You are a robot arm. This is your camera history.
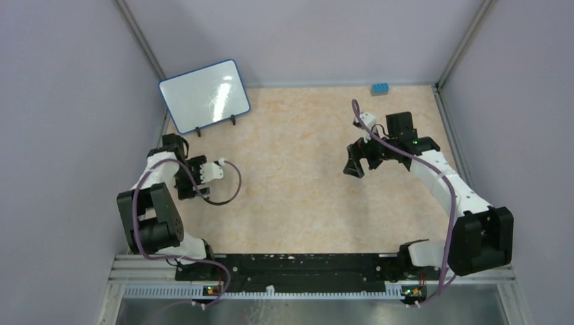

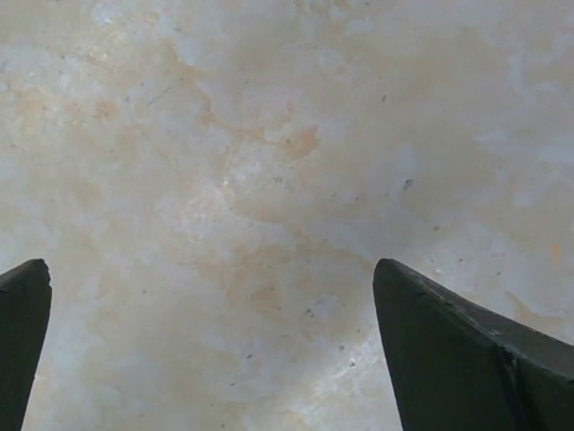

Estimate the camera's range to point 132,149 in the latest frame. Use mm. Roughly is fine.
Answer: 293
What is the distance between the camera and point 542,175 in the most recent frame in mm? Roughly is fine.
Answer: 267
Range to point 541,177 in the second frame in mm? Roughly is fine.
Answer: 267
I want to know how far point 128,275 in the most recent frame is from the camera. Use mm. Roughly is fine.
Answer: 299
